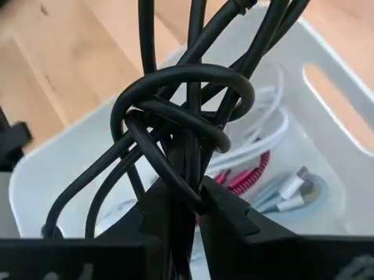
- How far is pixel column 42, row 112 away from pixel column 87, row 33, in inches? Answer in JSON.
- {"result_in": 4}
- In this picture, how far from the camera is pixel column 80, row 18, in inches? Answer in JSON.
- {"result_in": 10}
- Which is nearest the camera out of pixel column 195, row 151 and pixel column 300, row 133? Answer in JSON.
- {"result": "pixel column 195, row 151"}
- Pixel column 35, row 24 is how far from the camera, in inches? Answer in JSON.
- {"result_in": 11}
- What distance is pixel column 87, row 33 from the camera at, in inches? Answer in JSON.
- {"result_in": 10}
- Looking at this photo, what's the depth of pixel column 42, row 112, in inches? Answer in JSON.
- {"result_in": 10}
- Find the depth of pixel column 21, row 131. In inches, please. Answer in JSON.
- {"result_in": 10}
